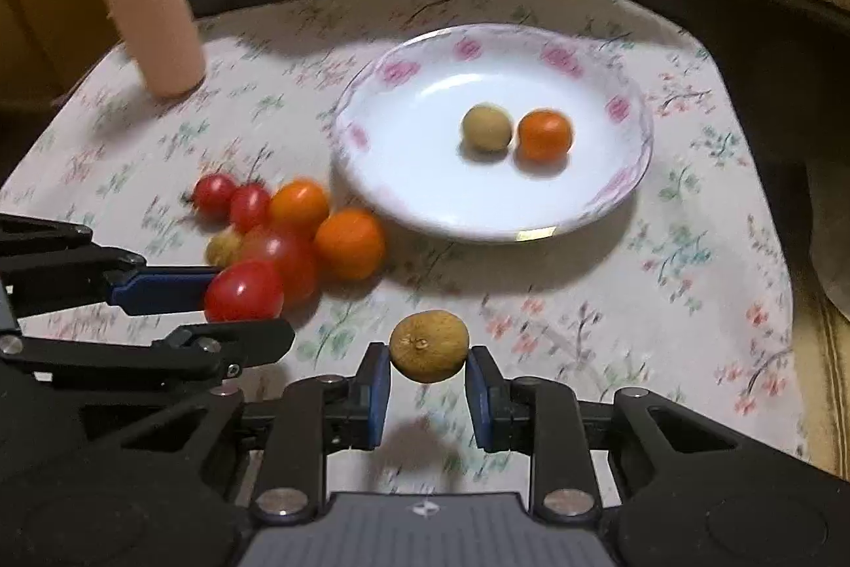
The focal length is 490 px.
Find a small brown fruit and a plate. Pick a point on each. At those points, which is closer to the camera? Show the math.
Small brown fruit: at (428, 346), depth ≈ 14.1 cm
Plate: at (632, 169), depth ≈ 24.2 cm
Compare the depths: 14.1 < 24.2
Closer: small brown fruit
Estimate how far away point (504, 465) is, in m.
0.194
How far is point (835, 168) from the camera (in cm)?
46.8
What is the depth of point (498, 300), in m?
0.240
